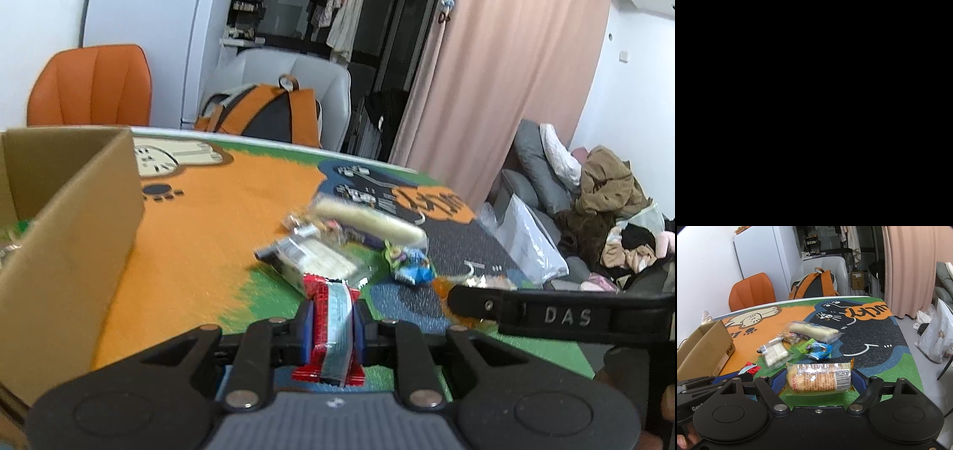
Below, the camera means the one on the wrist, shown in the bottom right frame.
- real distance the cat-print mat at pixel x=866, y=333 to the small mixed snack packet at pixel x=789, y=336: 18.2 centimetres
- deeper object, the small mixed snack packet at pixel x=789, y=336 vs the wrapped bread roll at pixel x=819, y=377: the small mixed snack packet
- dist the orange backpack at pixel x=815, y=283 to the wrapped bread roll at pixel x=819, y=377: 77.1 centimetres
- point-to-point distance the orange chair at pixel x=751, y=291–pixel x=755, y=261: 31.4 centimetres
